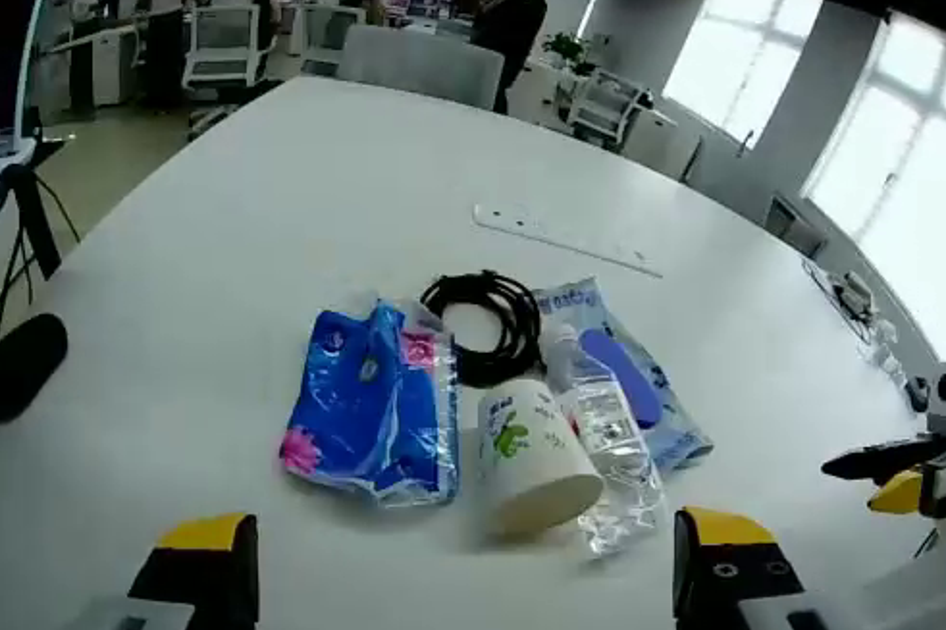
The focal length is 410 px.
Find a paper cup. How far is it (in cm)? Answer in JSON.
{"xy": [538, 476], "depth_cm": 20.0}
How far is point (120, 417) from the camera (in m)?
0.198
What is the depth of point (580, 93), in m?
2.693
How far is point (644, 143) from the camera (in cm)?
291.9
